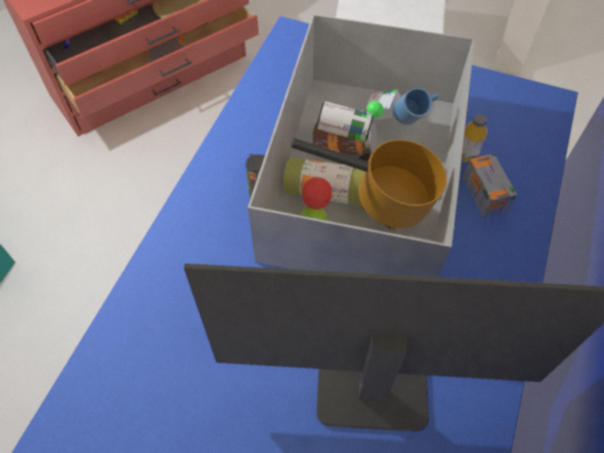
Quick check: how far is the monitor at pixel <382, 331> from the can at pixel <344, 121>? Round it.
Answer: 2 ft.
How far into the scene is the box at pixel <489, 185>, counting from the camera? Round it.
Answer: 5 ft.
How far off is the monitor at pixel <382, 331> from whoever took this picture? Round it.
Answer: 3 ft.
